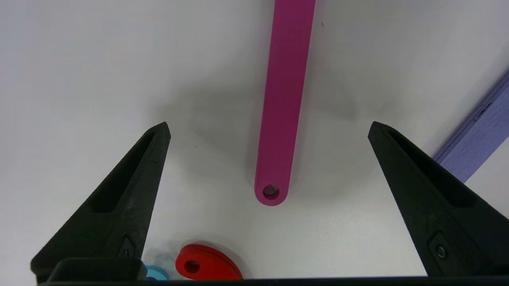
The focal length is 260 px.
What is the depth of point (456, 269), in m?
0.070
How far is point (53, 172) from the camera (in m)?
0.149
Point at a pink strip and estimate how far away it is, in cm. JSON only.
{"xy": [292, 23], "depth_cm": 11.5}
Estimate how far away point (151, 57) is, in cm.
13.2
